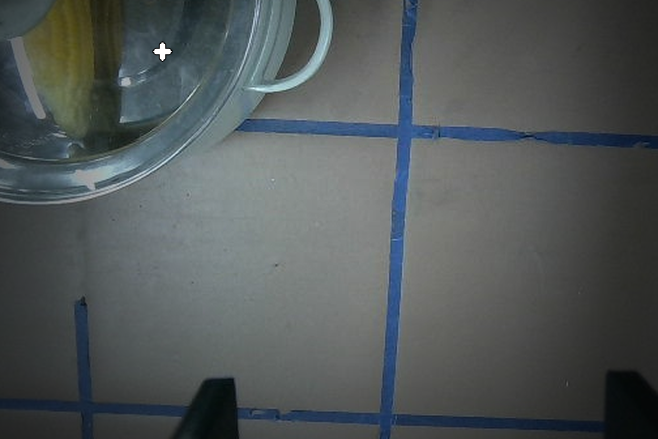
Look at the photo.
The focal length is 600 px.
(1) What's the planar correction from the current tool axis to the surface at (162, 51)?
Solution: 15.2 cm to the left and 11.3 cm up to line up with the surface at (162, 51).
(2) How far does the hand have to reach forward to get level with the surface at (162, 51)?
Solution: Roughly 25.2 cm ahead of the tips.
